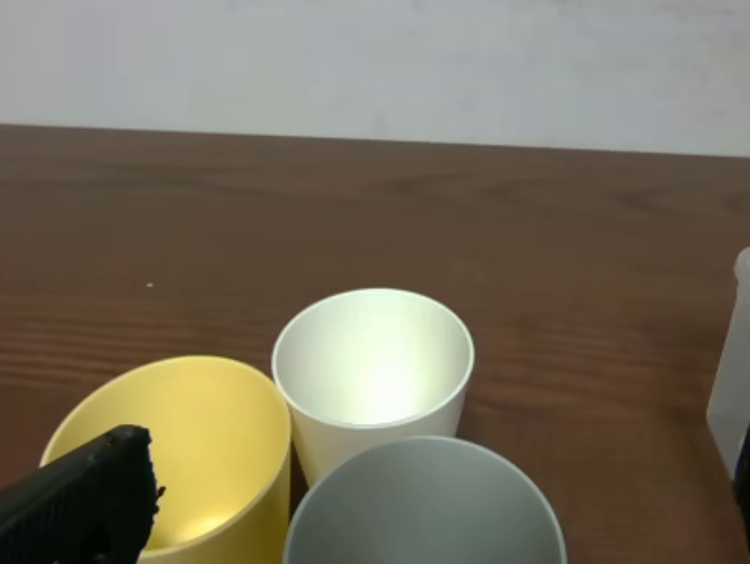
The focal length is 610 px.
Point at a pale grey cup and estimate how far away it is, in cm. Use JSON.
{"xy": [426, 508], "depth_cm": 20.7}
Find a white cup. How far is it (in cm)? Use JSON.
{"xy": [374, 359], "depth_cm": 27.4}
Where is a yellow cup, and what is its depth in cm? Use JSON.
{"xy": [210, 406], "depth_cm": 23.0}
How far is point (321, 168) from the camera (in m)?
0.55
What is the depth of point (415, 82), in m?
0.57
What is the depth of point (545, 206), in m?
0.51
